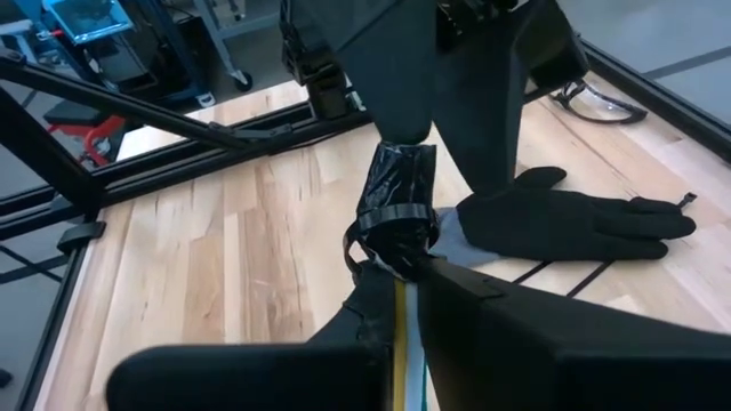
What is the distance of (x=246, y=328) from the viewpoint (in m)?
0.356

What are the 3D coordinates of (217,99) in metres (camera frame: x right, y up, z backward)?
(-0.930, 0.674, -2.291)

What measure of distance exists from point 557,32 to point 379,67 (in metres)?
0.089

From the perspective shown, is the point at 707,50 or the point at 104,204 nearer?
the point at 104,204

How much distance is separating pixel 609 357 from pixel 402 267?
0.064m

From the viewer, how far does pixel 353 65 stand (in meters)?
0.102

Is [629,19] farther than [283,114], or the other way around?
[629,19]

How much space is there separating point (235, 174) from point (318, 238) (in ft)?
0.590

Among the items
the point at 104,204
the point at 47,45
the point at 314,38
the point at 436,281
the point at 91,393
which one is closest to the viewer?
the point at 436,281

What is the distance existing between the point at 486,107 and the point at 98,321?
0.448 metres

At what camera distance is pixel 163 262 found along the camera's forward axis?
1.410ft

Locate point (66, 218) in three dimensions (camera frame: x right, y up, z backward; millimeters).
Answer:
(-416, -15, -507)

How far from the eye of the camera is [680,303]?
0.299 metres

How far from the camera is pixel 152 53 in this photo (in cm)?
219.6

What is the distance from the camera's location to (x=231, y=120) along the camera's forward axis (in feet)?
1.966

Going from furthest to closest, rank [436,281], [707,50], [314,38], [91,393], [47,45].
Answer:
[47,45] > [707,50] > [314,38] > [91,393] > [436,281]

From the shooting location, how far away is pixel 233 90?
232.1cm

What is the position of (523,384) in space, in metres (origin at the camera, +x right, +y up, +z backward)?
(0.021, -0.023, -0.049)

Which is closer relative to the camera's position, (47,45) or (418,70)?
(418,70)

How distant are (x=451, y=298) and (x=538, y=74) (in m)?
0.155

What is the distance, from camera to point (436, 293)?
8.2cm

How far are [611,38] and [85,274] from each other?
256.0 cm

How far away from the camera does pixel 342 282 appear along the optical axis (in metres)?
0.369
